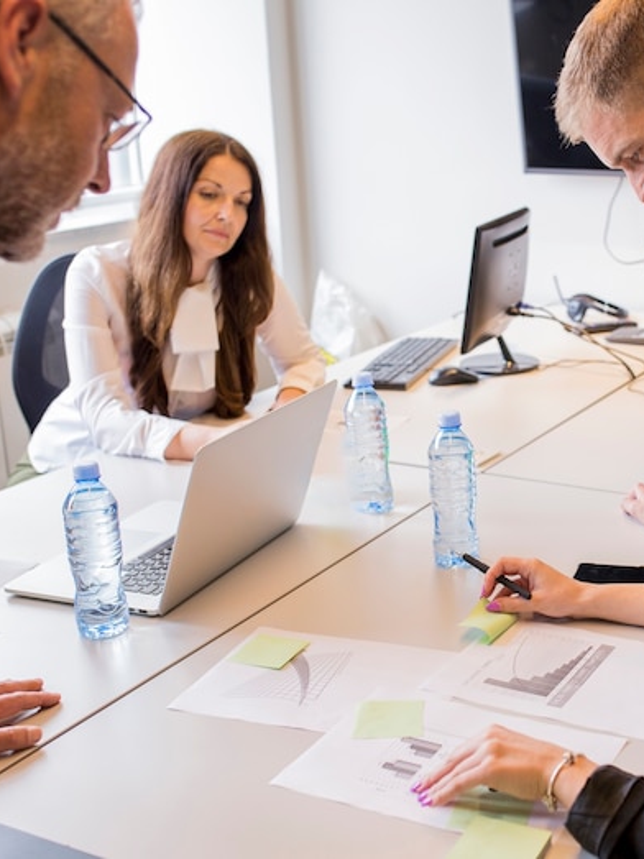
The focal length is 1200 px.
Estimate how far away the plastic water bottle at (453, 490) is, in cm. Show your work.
Opposite edges: (449, 413), (458, 568)
True span ≈ 24.2 cm
Span in pixels = √((458 − 449)² + (568 − 413)²) = 155 px
Distance = focal length × true span / span in pixels = 1200 × 24.2 / 155 = 187.4 cm
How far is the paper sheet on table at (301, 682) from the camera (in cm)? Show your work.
Opposite edges: (169, 706), (448, 652)
True span ≈ 35.2 cm
Span in pixels = √((448 − 169)² + (706 − 652)²) = 284 px
Distance = focal length × true span / span in pixels = 1200 × 35.2 / 284 = 148.7 cm
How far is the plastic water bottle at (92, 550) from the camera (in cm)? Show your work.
Opposite edges: (85, 462), (103, 640)
True span ≈ 25.0 cm
Span in pixels = √((103 − 85)² + (640 − 462)²) = 179 px
Distance = focal length × true span / span in pixels = 1200 × 25.0 / 179 = 167.6 cm
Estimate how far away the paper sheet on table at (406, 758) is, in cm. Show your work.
Opposite edges: (271, 783), (622, 741)
True span ≈ 38.4 cm
Span in pixels = √((622 − 271)² + (783 − 741)²) = 354 px
Distance = focal length × true span / span in pixels = 1200 × 38.4 / 354 = 130.2 cm
